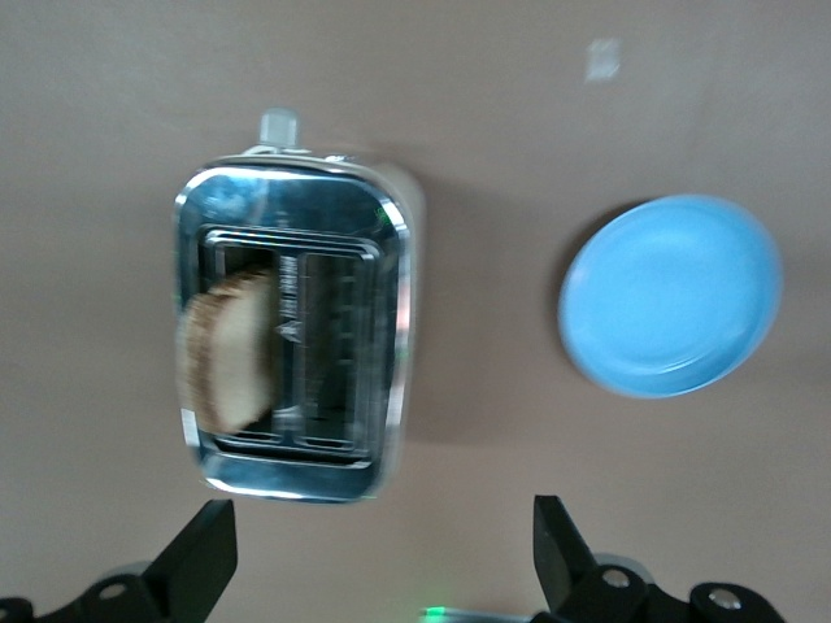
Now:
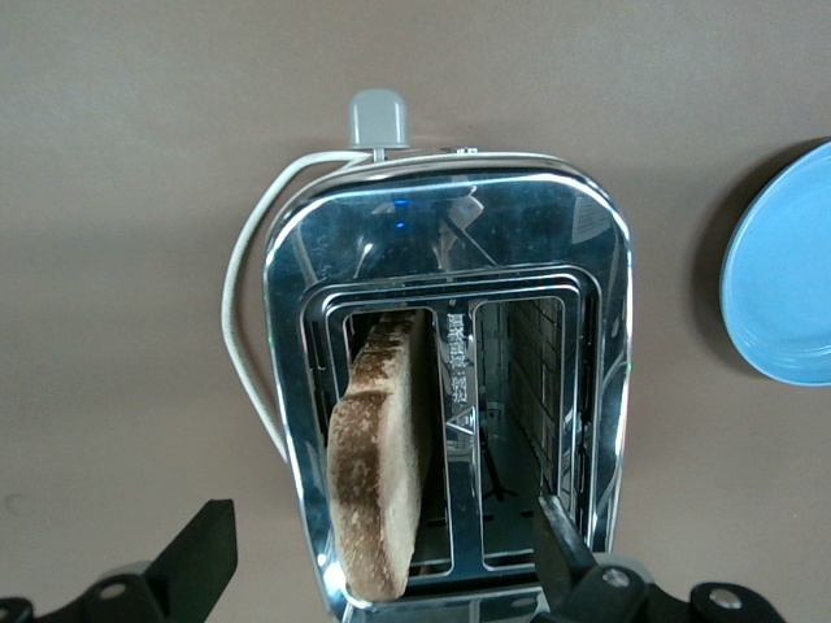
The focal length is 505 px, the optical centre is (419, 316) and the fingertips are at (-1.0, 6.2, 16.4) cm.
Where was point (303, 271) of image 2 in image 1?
[198, 213]
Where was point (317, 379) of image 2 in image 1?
[202, 285]
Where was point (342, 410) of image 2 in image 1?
[198, 298]
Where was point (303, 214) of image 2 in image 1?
[202, 177]
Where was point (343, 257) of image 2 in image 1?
[224, 208]
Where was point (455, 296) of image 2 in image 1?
[290, 246]
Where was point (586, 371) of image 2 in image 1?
[372, 311]
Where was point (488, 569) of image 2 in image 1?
[306, 445]
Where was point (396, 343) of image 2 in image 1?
[261, 274]
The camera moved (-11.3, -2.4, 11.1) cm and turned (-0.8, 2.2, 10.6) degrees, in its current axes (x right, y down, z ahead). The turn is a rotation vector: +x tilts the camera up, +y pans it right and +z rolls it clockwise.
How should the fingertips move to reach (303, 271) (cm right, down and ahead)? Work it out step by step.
Same point in image 1: (198, 213)
Lens distortion: small
Without the rotation = (198, 213) rotated by (0.8, -2.2, -10.6) degrees = (158, 249)
Shift in x = 158 - 303 = -145 px
Pixels from centre = 158 - 419 = -261 px
Depth = (focal length · move right - pixels from centre · move ahead) / shift = (505 · (-11.3) - (-261) · 11.1) / (-145) = (-5706.5 - (-2897.1)) / (-145) = -2809.4 / (-145) = 19.4 cm
Right of the camera = (x - centre x) · depth / focal length = (303 - 419) · 19.4 / 505 = -4.5 cm
Down from the camera = (y - centre y) · depth / focal length = (271 - 316) · 19.4 / 505 = -1.7 cm
From the fingertips = (right, down, depth) - fingertips = (-4.5, -1.7, 19.4) - (-1.0, 6.2, 16.4) = (-3.5, -7.9, 3.0) cm
If I closed now, would that point be between the fingertips? no
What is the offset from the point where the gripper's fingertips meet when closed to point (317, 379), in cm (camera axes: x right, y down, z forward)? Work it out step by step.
Same point in image 1: (202, 285)
Lens distortion: small
Without the rotation = (202, 285) rotated by (0.8, -2.2, -10.6) degrees = (176, 320)
Shift in x = 176 - 317 = -141 px
Pixels from centre = 176 - 419 = -243 px
Depth = (focal length · move right - pixels from centre · move ahead) / shift = (505 · (-11.3) - (-243) · 11.1) / (-141) = (-5706.5 - (-2697.3)) / (-141) = -3009.2 / (-141) = 21.3 cm
Right of the camera = (x - centre x) · depth / focal length = (317 - 419) · 21.3 / 505 = -4.3 cm
Down from the camera = (y - centre y) · depth / focal length = (379 - 316) · 21.3 / 505 = 2.7 cm
From the fingertips = (right, down, depth) - fingertips = (-4.3, 2.7, 21.3) - (-1.0, 6.2, 16.4) = (-3.3, -3.5, 4.9) cm
If I closed now, would that point be between the fingertips? no
